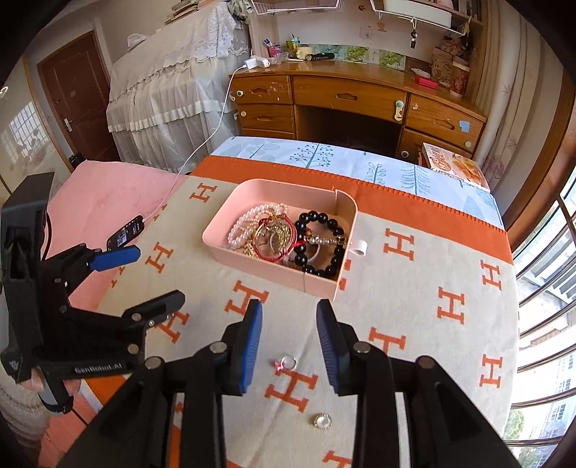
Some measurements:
At what distance from the camera does the blanket located at x=414, y=324 appear?
21.9 cm.
what is distance of the surface at x=415, y=188 to the camera
34.4 cm.
the depth at the surface at x=239, y=149?
46.1 cm.
Okay, how far behind the surface at x=455, y=294 does the surface at x=137, y=304 sit?
3.8 cm.
Please give distance of the blanket located at x=414, y=324 from the surface at x=415, y=188.
24.9 cm.
Would you say the surface at x=392, y=132 or the surface at x=345, y=349 is farther from the camera?
The surface at x=392, y=132.
Range to the surface at x=201, y=170?
42.7 cm.
